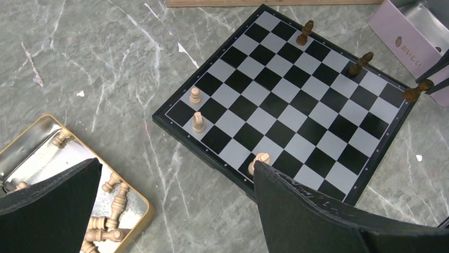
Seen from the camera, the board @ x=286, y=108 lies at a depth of 38.4 cm.
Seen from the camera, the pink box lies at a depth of 39.8 cm.
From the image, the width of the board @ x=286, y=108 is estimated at 28.0 cm.
